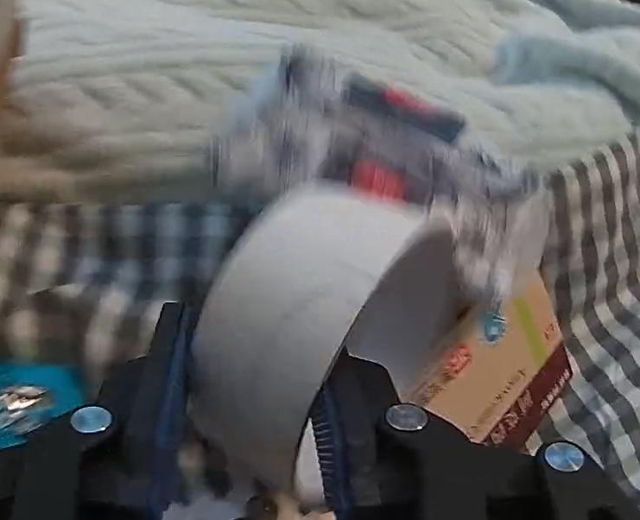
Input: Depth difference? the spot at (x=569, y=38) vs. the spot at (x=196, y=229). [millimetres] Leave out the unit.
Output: 124
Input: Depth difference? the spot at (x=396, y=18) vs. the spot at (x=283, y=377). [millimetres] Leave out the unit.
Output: 281
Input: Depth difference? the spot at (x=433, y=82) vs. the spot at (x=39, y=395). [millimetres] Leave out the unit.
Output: 118
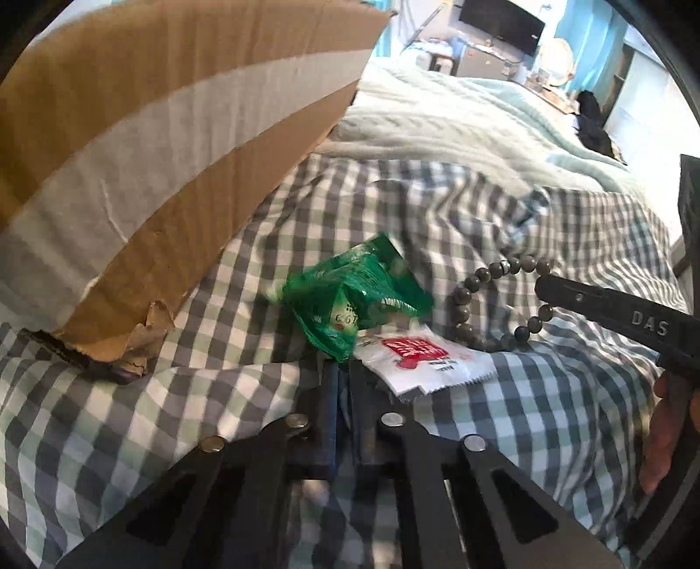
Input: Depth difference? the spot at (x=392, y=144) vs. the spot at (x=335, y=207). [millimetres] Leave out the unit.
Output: 43
